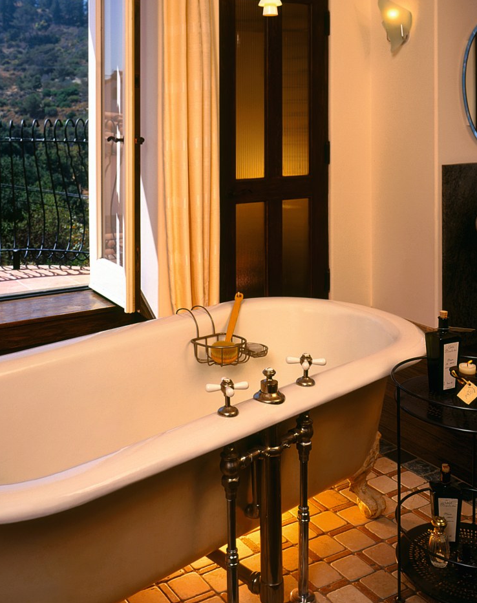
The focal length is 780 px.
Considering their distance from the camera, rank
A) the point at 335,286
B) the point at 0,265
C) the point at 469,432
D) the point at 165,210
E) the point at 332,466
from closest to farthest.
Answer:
the point at 469,432 → the point at 332,466 → the point at 165,210 → the point at 335,286 → the point at 0,265

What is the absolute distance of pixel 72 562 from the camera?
6.11 feet

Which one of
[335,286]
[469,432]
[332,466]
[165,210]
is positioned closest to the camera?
[469,432]

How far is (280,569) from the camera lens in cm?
225

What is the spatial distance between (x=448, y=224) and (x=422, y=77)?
861 mm

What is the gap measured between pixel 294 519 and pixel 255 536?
162 millimetres

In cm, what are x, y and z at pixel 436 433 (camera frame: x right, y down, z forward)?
(87, 58, 357)

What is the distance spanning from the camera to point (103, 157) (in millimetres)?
4706

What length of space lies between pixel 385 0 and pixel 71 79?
3359mm

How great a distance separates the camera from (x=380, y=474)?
317 cm

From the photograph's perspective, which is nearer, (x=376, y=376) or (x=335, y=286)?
(x=376, y=376)

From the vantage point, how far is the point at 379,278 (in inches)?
199

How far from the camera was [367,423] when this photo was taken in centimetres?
265

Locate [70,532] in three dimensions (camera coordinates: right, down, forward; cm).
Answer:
(-39, 53, 183)

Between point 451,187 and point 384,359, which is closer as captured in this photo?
point 384,359

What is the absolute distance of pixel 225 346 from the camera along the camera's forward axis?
9.73 feet

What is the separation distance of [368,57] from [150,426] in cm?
306

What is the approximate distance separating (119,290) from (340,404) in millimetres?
2264

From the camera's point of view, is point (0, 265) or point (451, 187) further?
point (0, 265)

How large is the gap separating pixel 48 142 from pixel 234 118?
104 inches

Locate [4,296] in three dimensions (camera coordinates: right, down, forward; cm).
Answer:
(-157, -4, 520)

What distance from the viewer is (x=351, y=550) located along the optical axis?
105 inches

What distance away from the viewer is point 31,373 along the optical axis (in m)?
2.48
